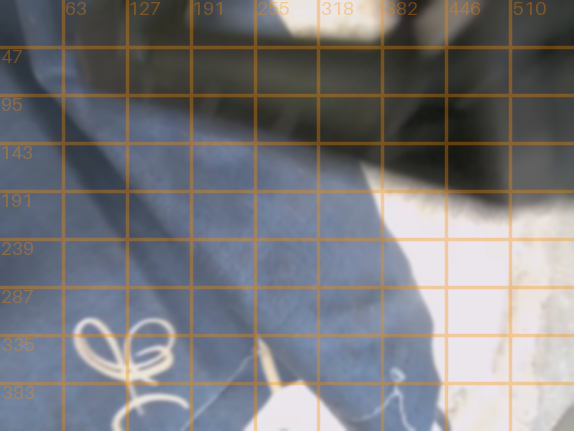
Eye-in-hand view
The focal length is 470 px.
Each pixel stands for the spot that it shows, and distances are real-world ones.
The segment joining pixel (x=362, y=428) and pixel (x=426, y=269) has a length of four inches.
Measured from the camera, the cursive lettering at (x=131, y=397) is seven inches away.
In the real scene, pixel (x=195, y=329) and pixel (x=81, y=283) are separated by two inches, point to point.
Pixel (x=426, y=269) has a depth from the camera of eleven inches.
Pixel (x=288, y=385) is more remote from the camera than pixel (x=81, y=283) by two inches.
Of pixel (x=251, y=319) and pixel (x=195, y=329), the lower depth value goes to pixel (x=251, y=319).
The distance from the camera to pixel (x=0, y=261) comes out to six inches.
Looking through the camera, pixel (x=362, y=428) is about seven inches away.
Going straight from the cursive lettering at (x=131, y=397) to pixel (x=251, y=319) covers two inches.
